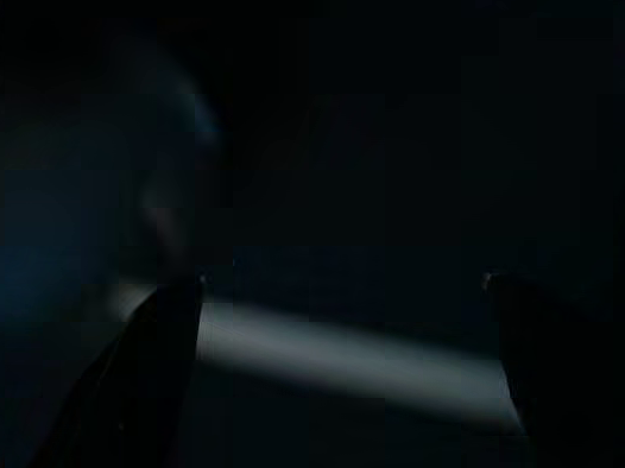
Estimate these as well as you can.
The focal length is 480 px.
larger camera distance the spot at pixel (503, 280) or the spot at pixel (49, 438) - the spot at pixel (503, 280)
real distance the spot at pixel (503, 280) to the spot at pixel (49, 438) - 0.085 metres
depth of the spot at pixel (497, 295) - 0.099 metres
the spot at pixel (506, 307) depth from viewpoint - 0.094 metres
